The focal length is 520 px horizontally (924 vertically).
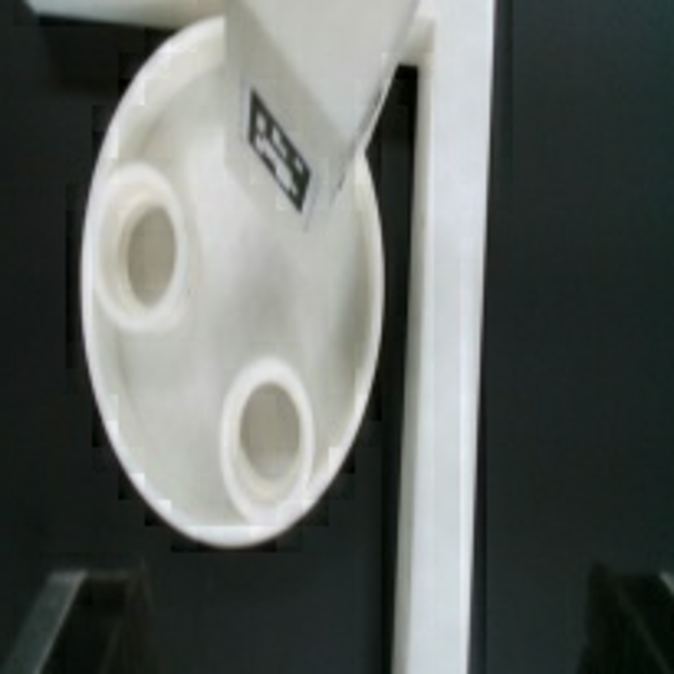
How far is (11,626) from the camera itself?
7.75 inches

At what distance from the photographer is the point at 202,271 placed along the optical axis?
0.623ft

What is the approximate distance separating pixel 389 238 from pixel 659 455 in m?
0.12

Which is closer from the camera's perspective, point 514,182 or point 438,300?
point 438,300

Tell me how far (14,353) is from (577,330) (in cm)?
21.7

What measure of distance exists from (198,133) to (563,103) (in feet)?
0.46

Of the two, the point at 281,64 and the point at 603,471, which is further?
the point at 603,471

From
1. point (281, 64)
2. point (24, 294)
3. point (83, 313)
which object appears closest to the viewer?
point (281, 64)

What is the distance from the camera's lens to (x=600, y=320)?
20.6cm

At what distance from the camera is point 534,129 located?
20.6 centimetres

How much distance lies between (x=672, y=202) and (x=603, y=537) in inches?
3.14

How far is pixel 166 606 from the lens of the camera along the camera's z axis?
199 mm

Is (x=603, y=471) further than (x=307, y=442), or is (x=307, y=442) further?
(x=603, y=471)

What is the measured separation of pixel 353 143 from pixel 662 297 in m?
0.16

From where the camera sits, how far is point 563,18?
0.21m

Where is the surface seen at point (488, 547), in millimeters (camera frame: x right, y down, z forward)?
(59, 46, 204)

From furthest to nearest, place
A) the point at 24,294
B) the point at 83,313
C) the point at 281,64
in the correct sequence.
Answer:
the point at 24,294, the point at 83,313, the point at 281,64

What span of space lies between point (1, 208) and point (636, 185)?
24.6 centimetres

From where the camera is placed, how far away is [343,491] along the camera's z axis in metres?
0.20

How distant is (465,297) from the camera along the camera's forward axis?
17.3cm

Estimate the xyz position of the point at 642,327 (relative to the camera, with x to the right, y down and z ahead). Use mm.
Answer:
(121, -2, 207)

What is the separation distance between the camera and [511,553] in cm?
20.4

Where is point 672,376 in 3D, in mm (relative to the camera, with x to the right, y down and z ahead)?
(133, 9, 207)
